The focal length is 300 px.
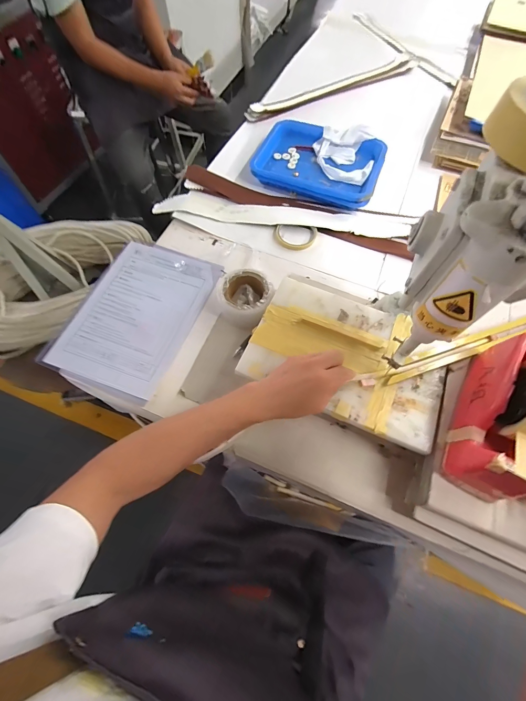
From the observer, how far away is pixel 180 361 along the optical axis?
528mm

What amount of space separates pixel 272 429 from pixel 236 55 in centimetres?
228.2

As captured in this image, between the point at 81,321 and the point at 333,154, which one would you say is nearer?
the point at 81,321

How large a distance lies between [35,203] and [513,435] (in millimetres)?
1902

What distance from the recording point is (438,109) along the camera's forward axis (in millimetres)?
828

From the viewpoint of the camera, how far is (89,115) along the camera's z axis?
1055 millimetres

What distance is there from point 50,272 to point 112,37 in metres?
0.78

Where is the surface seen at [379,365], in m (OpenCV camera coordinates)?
(0.179, 0.023, 0.468)

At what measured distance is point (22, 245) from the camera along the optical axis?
0.75 m

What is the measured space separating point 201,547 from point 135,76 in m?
1.29

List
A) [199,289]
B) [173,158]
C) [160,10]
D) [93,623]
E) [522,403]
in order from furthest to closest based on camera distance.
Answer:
[173,158]
[160,10]
[199,289]
[522,403]
[93,623]

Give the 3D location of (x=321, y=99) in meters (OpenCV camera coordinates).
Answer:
(0.169, -0.724, 0.875)

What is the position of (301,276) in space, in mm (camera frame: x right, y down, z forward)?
(77, -150, 612)

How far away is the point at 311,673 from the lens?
0.41 m

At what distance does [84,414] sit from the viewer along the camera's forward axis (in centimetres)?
118.2

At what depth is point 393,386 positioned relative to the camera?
1.474ft

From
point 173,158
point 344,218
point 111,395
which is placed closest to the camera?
point 111,395

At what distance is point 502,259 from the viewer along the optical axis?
0.751 feet

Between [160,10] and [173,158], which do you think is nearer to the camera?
[160,10]

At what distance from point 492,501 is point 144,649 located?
0.41 metres

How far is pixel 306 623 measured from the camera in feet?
1.51

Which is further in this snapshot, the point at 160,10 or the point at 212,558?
the point at 160,10

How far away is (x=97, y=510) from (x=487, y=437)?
0.47m
